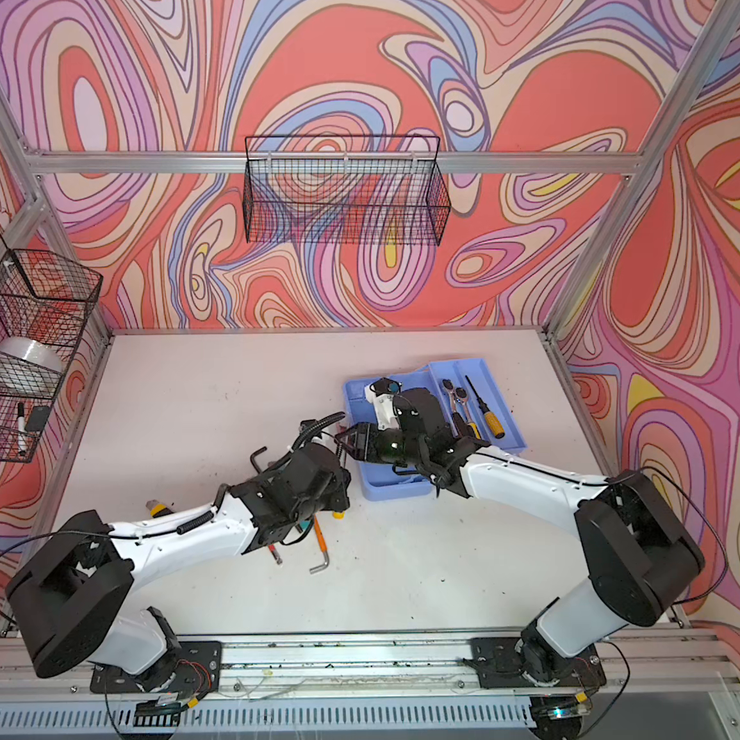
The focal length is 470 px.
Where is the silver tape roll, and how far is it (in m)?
(29, 348), 0.754 m
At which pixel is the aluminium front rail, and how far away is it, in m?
(707, 656), 0.774 m
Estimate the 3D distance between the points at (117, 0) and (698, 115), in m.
1.00
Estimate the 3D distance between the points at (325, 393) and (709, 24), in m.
0.93
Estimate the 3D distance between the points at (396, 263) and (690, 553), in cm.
82.0
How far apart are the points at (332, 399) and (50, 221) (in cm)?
71.7
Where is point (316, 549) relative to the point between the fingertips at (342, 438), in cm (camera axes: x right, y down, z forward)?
-4.8, 20.5, -1.1
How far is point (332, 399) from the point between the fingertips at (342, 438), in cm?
22.4
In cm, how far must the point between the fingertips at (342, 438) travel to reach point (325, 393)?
23.5
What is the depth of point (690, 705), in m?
0.71
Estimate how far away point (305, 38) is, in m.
0.79
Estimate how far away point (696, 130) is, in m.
0.83
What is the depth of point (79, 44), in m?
0.79
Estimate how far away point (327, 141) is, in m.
0.92
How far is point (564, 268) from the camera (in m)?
1.16
